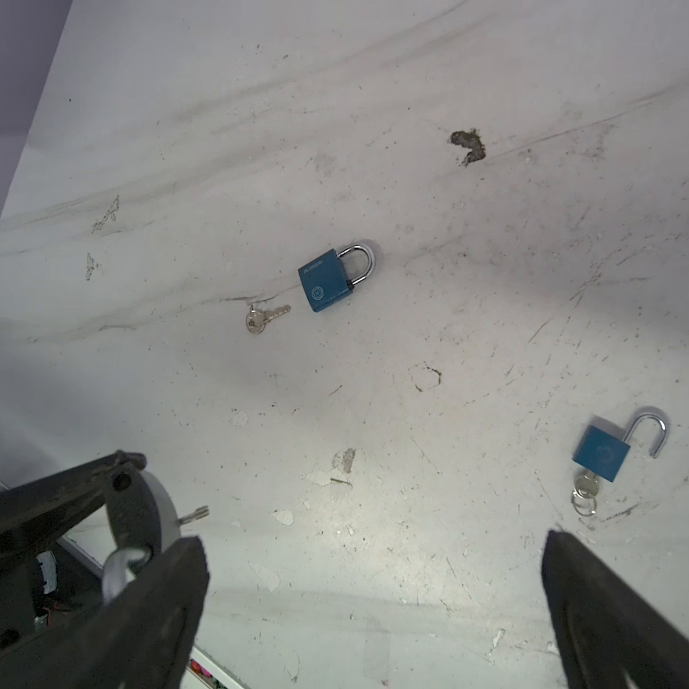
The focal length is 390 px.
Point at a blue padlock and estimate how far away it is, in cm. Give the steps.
Pixel: (328, 285)
Endpoints: (304, 292), (374, 253)
Size in the image = √((374 - 304)² + (292 - 253)²) = 80 px
Physical size ≈ 6.2 cm
Distance = focal length × physical size / size in the image = 390 × 6.2 / 80 = 30.2 cm
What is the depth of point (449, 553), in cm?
27.0
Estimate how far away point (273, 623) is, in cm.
30.4
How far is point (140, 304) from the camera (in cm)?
38.3
